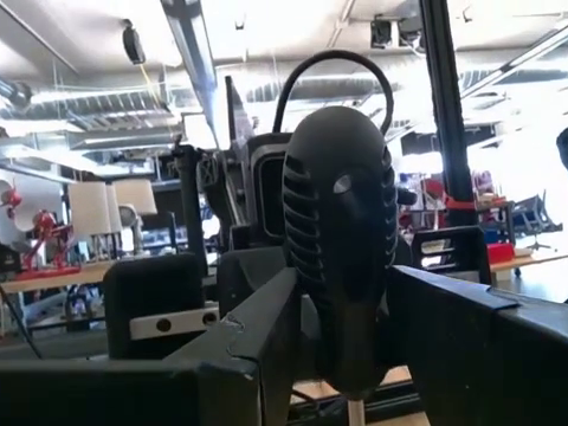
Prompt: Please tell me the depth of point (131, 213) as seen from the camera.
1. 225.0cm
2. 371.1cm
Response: 1.

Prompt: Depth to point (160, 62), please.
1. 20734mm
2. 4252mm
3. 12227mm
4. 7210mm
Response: 2.

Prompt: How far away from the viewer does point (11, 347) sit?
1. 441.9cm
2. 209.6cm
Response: 2.

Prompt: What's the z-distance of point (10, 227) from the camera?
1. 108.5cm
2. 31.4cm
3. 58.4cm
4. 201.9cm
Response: 4.

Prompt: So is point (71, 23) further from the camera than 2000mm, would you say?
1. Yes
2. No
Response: 1.

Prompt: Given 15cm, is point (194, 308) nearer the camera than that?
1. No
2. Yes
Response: 1.

